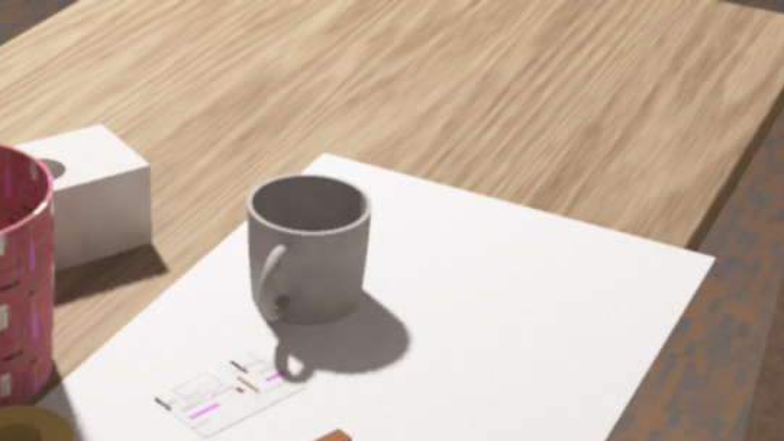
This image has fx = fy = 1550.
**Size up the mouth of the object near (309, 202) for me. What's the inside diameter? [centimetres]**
8 cm

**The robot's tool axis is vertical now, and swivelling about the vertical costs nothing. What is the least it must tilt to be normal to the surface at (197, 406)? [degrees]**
0°

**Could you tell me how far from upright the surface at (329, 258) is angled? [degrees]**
2°

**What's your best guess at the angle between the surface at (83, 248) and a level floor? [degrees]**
90°

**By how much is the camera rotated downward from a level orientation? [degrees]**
29°

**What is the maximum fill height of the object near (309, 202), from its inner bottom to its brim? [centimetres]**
7 cm

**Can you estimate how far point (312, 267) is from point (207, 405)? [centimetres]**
12 cm

